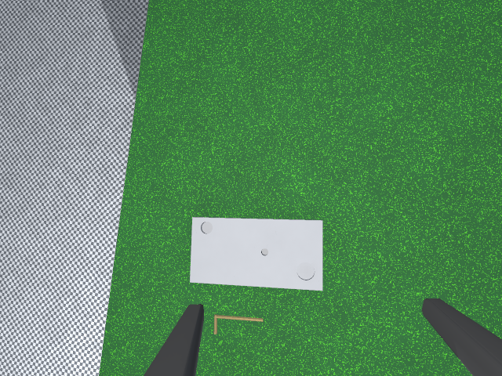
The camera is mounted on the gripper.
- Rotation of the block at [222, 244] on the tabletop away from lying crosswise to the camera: 1 degree
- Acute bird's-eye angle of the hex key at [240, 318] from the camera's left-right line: 1 degree
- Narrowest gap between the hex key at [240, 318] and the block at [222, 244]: 4.9 centimetres
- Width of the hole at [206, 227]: 1.8 centimetres
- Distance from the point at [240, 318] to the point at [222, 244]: 11.2 centimetres
